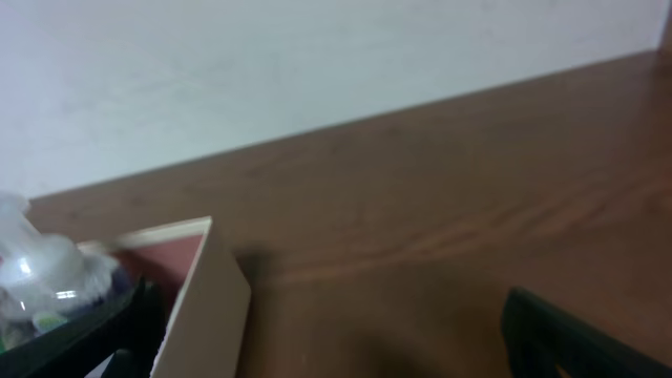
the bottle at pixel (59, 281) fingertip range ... 21.7 centimeters.
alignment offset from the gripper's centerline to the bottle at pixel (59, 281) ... Left by 17.7 centimeters / down by 7.5 centimeters.
